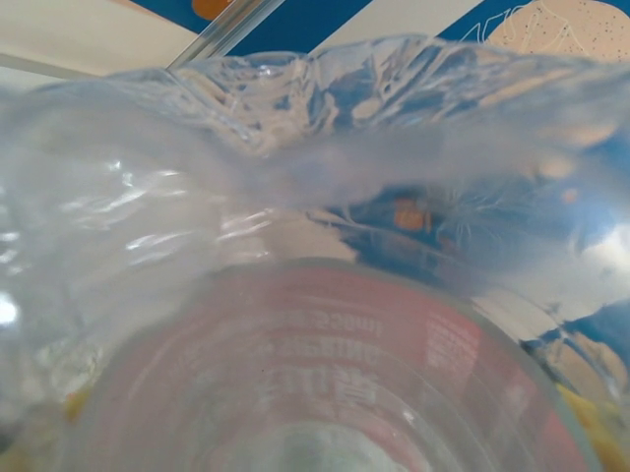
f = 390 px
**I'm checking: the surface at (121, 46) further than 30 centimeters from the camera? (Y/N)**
Y

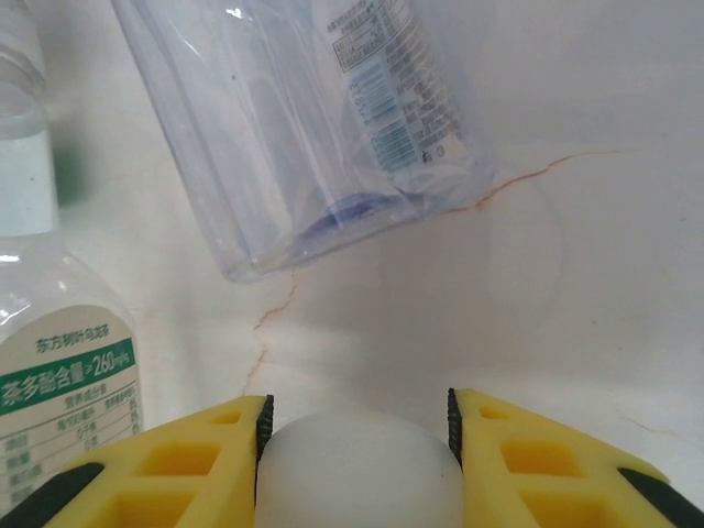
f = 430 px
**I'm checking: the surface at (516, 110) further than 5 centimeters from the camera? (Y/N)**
Y

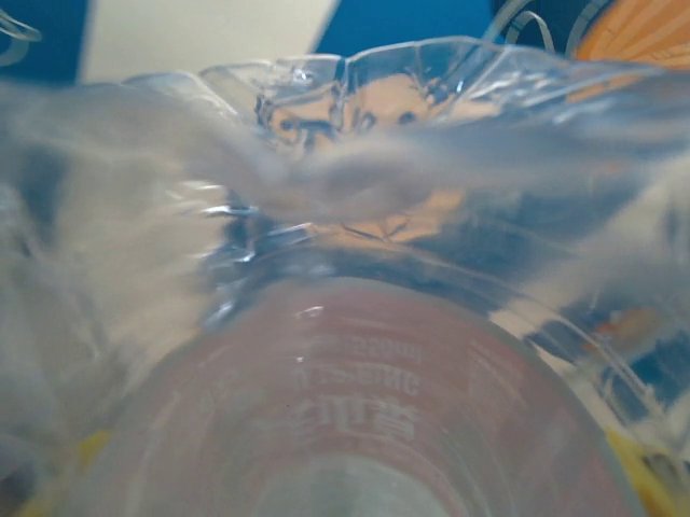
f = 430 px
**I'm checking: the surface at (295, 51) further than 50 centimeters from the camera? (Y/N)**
N

